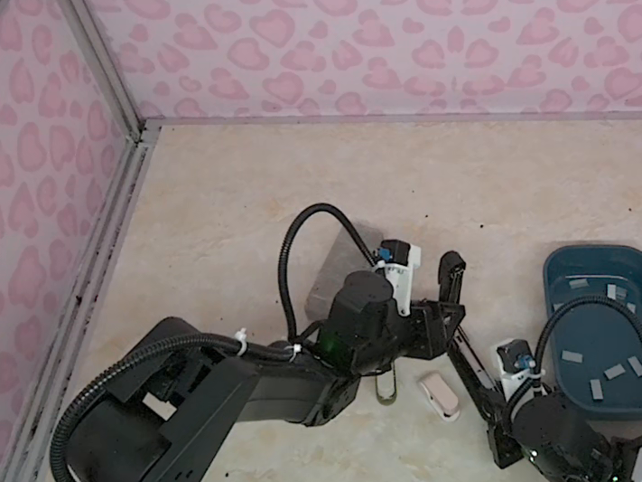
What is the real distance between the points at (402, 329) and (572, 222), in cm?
40.1
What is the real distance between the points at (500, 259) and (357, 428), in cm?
32.9
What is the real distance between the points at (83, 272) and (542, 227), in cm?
74.1
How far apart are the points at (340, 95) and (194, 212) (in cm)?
32.8
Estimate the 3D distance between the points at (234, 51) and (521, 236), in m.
0.575
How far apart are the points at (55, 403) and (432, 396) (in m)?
0.516
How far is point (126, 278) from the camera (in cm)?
103.3
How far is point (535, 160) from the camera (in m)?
1.181
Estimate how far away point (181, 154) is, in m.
1.194
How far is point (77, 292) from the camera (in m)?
1.065
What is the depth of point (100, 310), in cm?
100.3
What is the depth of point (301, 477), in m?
0.845
